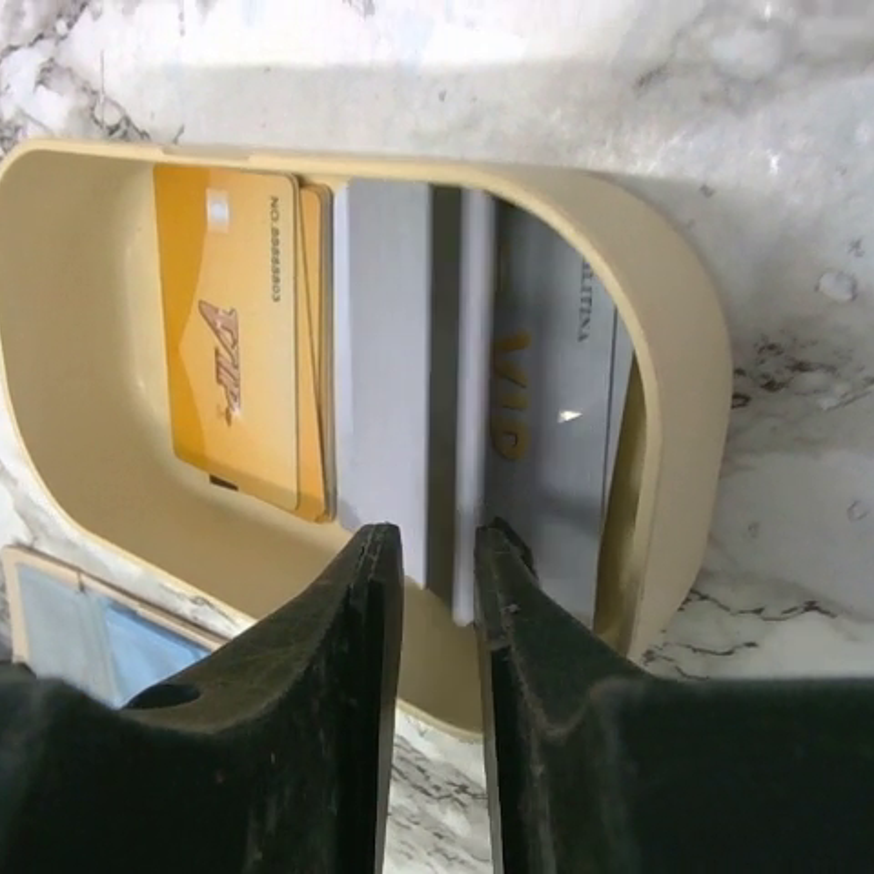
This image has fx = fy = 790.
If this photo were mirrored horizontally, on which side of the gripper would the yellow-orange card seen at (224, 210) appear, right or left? Right
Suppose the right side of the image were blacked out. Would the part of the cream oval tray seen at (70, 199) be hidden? No
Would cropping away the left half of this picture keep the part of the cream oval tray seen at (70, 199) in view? No
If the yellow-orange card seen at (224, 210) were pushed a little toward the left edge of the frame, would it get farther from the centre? Yes
